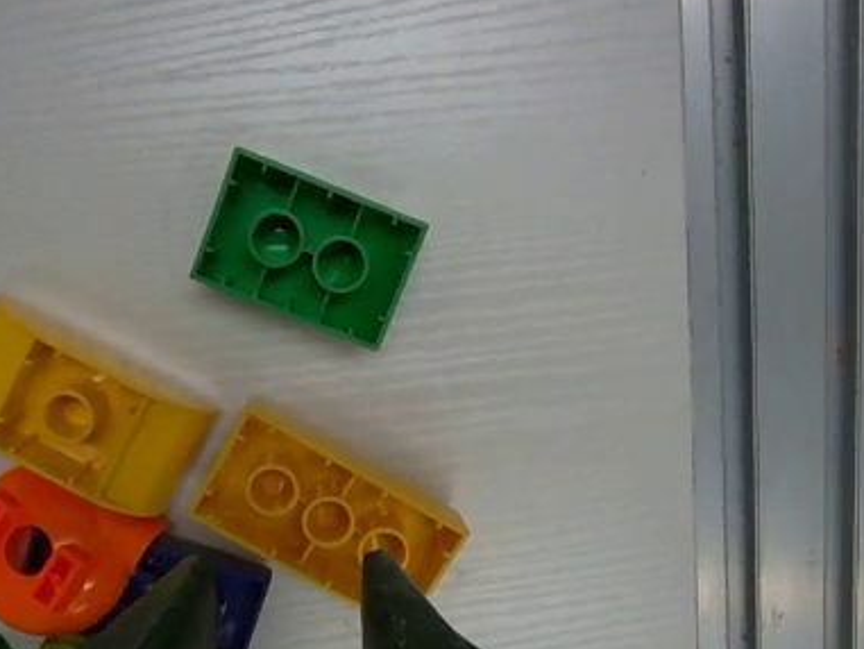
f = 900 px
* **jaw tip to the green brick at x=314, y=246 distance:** 92 millimetres
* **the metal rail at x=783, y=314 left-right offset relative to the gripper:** 135 millimetres to the right
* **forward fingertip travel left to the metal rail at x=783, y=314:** 108 millimetres
